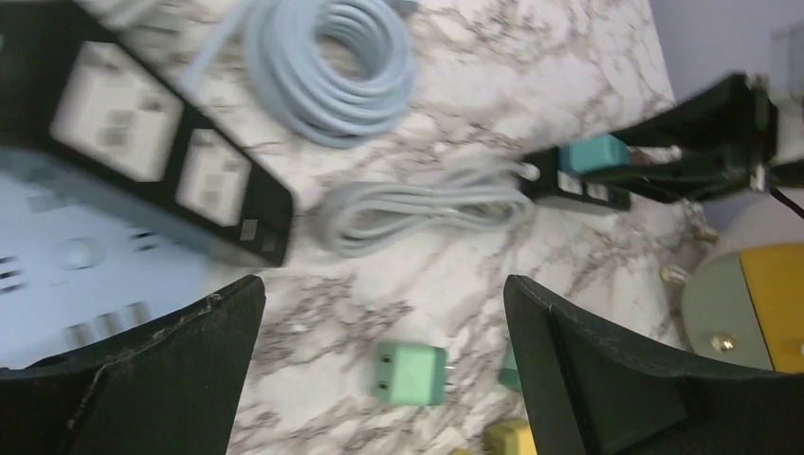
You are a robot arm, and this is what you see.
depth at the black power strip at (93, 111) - 12.3 centimetres.
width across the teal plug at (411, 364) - 5.2 centimetres.
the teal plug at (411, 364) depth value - 28.7 centimetres.
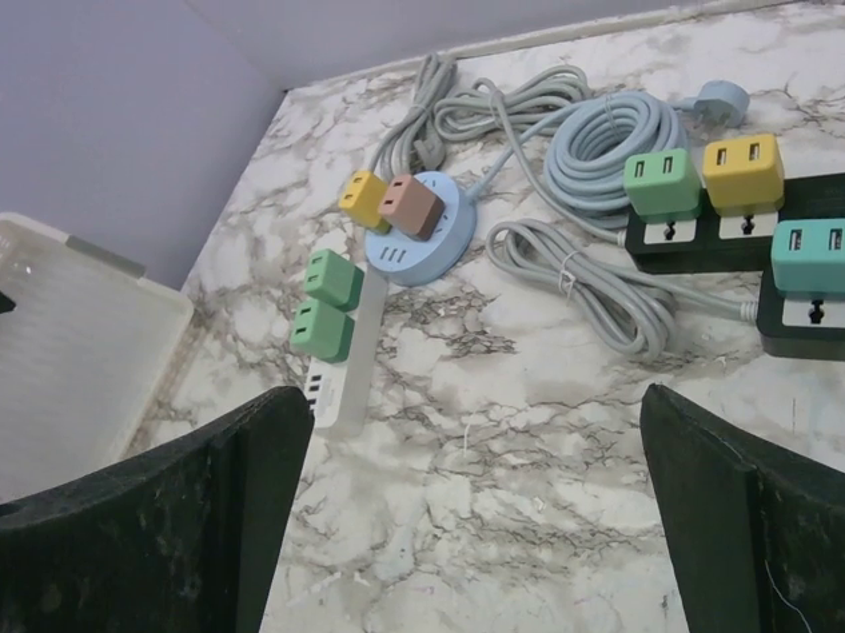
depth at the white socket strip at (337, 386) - 49.4 centimetres.
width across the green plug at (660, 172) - 4.5 centimetres.
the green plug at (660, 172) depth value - 35.6 centimetres.
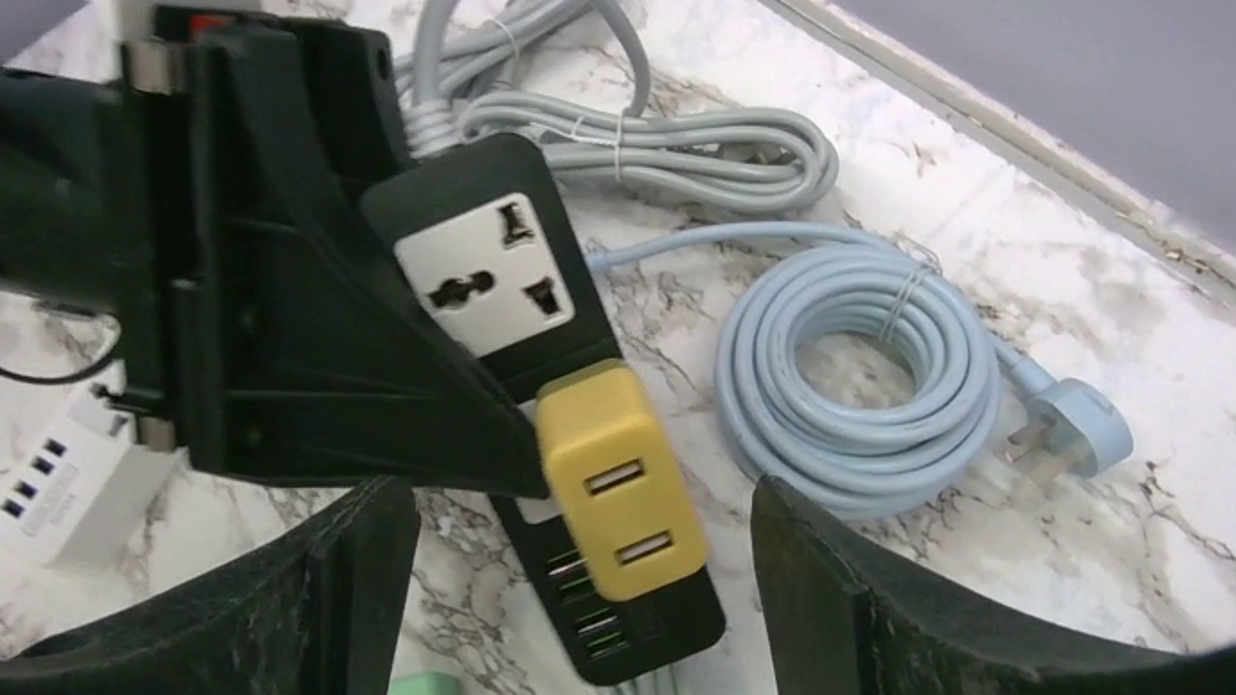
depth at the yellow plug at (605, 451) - 16.1 centimetres.
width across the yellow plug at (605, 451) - 2.6 centimetres.
